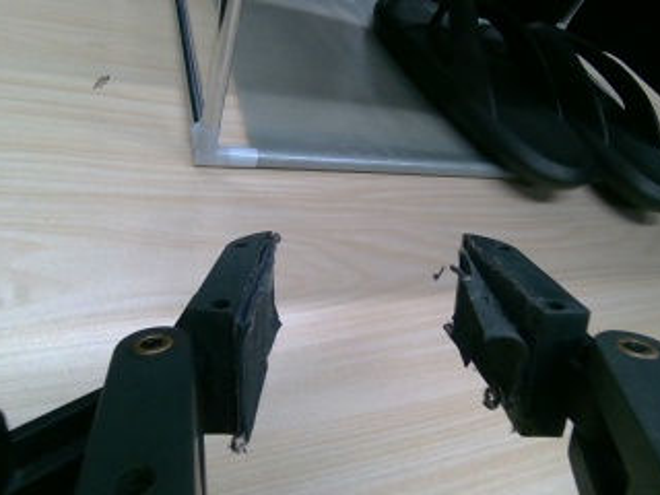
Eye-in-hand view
### Can you tell me which is farther away, the point at (582,133) or the point at (349,217)?
The point at (582,133).

### How far does the camera sit from the point at (176,71) in centimeters?
29.9 cm.

### From the camera's point of view, is the point at (108,85) more than 40 cm away? Reply YES or NO.
NO.

### I'm checking: the point at (64,465) further than 15 cm from the camera? Reply YES or NO.
NO.

### Tell me the distance from the viewpoint to the point at (630,269). Use centimeters.
33.5 cm.

### Depth estimate for the point at (316,456), please. Use centimeters.
17.8 cm.

